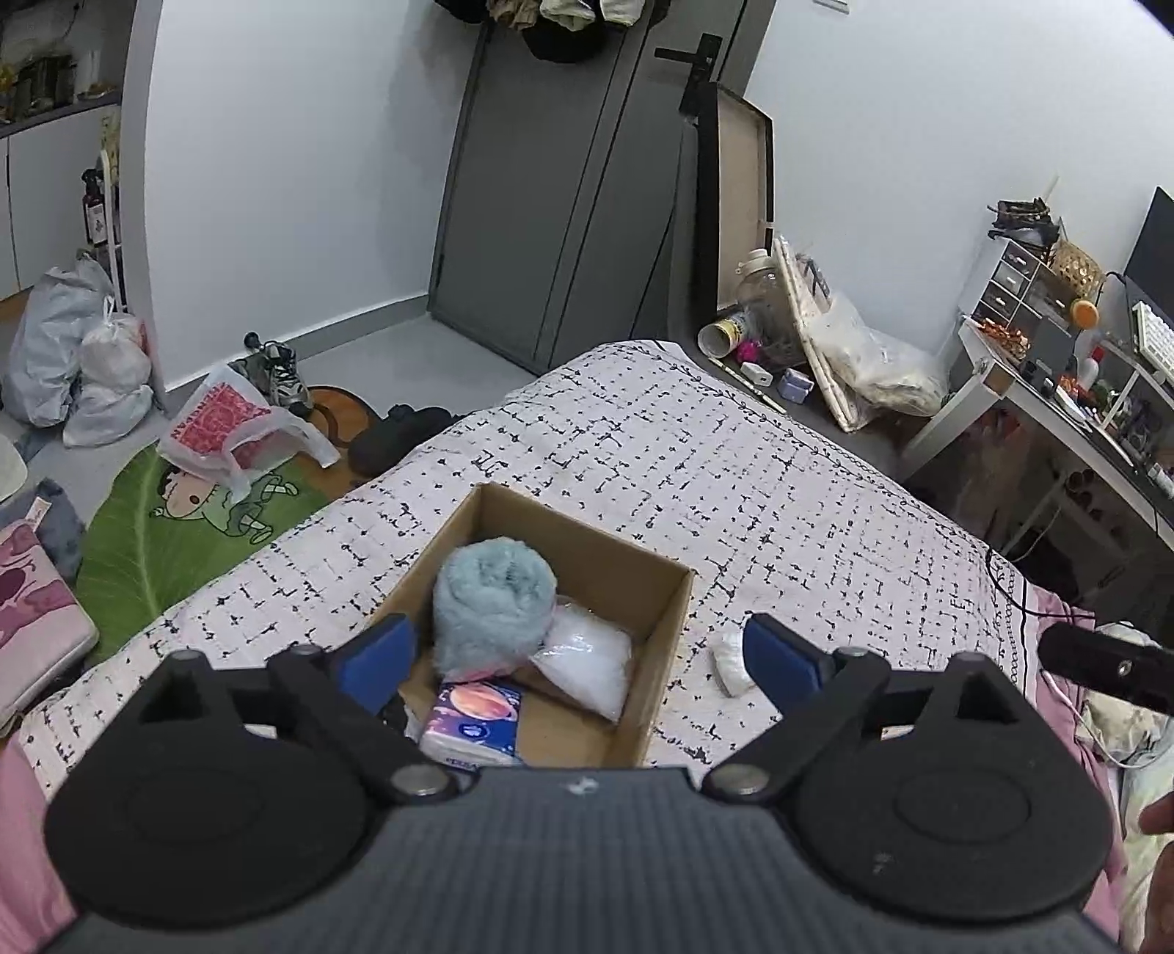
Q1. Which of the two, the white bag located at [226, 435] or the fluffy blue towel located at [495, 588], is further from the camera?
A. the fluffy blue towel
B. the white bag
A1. B. the white bag

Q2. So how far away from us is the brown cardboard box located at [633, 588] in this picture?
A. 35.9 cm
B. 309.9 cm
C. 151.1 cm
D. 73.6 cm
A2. A. 35.9 cm

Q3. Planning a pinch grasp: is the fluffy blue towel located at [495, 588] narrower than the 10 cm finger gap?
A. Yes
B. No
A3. A. Yes

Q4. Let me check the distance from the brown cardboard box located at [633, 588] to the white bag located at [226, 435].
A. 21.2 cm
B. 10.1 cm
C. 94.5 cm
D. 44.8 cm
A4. C. 94.5 cm

